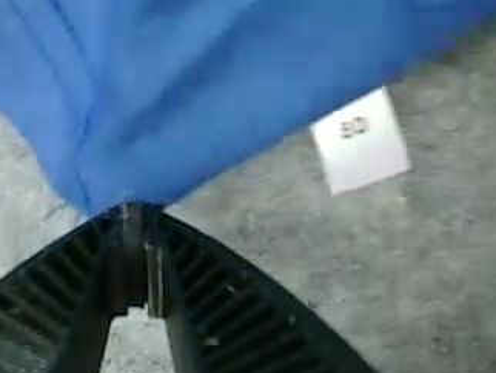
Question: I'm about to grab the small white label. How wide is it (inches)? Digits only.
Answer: 0.7

